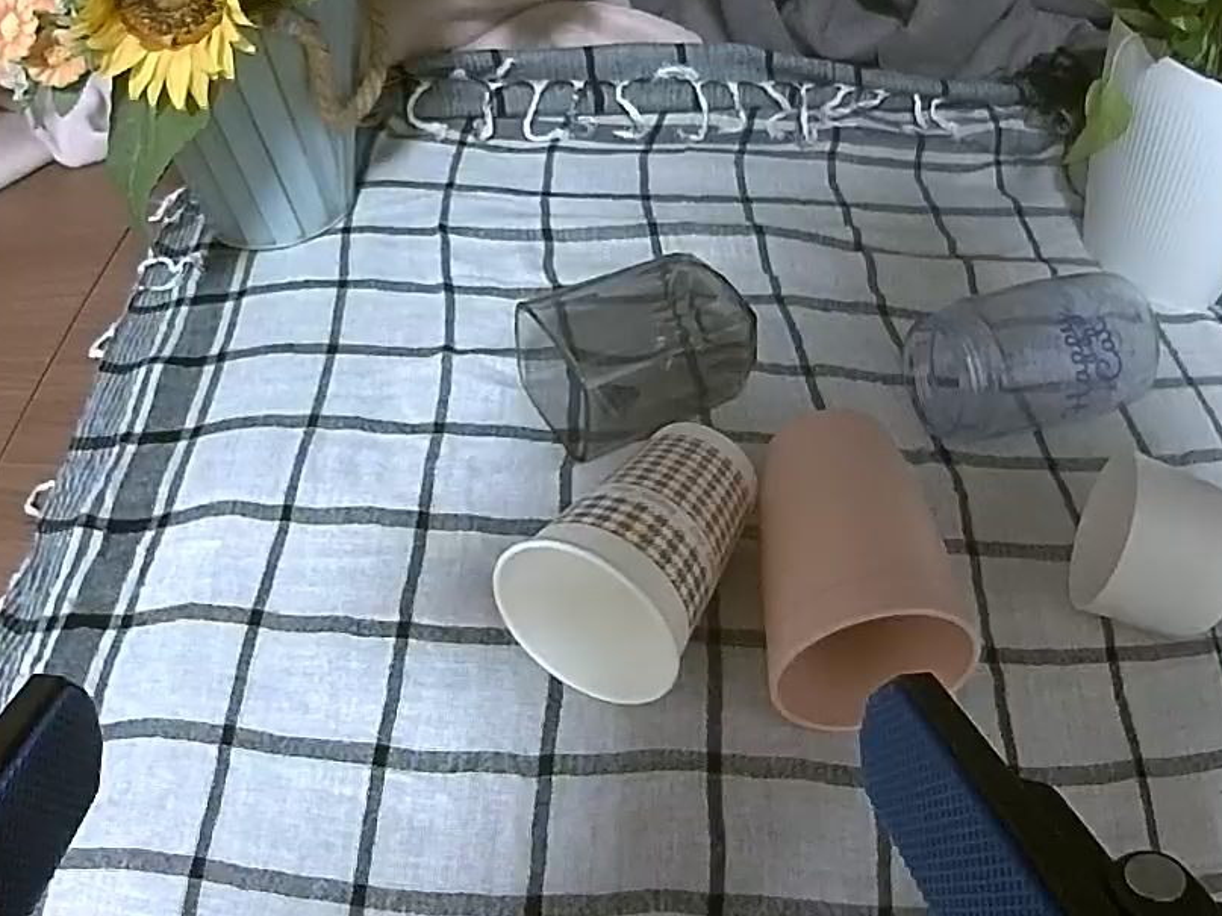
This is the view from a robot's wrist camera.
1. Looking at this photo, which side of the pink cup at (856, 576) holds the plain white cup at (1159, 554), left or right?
right
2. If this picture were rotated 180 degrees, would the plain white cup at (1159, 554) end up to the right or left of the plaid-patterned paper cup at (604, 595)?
left
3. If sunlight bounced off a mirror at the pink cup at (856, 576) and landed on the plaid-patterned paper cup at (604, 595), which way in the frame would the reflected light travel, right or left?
left
